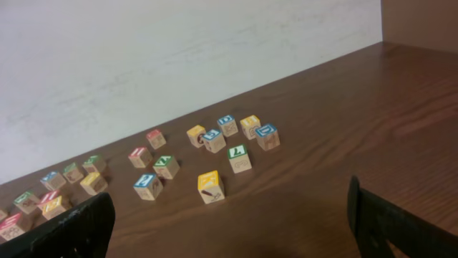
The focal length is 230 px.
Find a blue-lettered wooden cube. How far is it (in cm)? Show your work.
Location: (268, 137)
Edge pixels: (263, 126), (272, 148)
Size in pixels = sqrt((272 - 263)**2 + (148 - 126)**2) = 24 px
Actual size ~ 4.0 cm
Depth = focal length * actual size / size in pixels = 230 * 4.0 / 24 = 38.3 cm
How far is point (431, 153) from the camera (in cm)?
29.3
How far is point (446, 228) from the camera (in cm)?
21.7
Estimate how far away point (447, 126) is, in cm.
32.1
